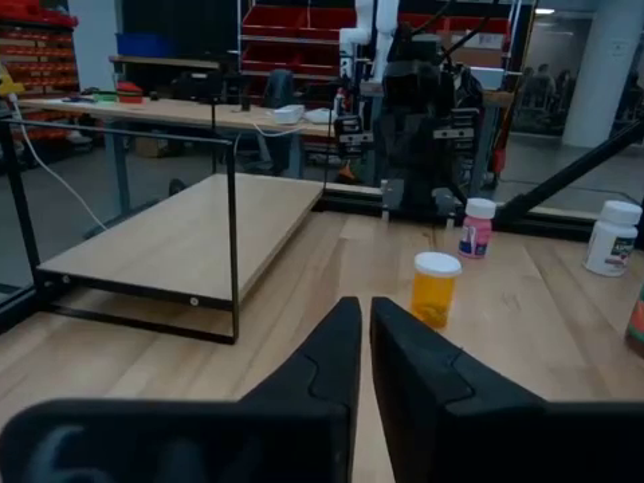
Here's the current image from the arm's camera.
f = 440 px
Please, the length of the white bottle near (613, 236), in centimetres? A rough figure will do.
~10 cm
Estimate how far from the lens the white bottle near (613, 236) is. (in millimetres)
~566 mm
